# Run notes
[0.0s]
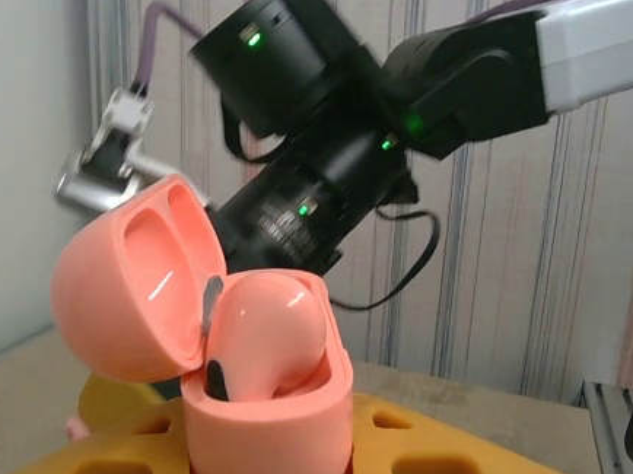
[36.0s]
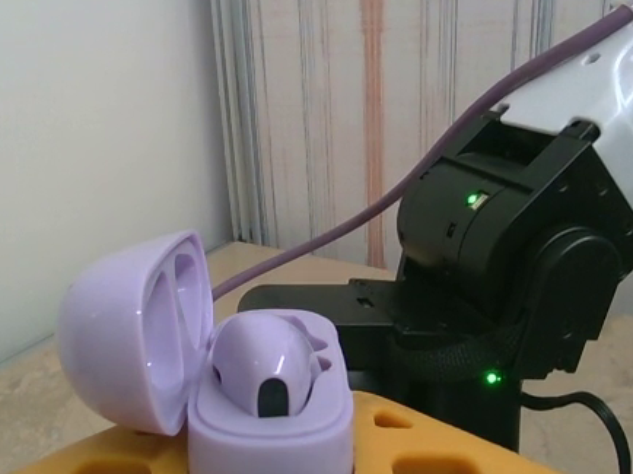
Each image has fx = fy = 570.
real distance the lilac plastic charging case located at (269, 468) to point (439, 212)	0.190 meters
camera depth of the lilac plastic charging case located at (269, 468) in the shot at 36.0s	0.062 meters
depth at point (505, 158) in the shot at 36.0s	0.242 meters
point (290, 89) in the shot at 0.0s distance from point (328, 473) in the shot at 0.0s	0.226 meters
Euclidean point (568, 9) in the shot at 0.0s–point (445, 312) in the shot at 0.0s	0.561 meters
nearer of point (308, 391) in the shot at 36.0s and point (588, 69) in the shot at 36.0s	point (308, 391) in the shot at 36.0s
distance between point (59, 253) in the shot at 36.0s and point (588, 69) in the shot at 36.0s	0.741 meters
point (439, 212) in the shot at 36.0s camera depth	0.240 meters
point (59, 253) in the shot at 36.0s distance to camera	0.794 meters
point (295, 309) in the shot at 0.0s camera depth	0.072 meters
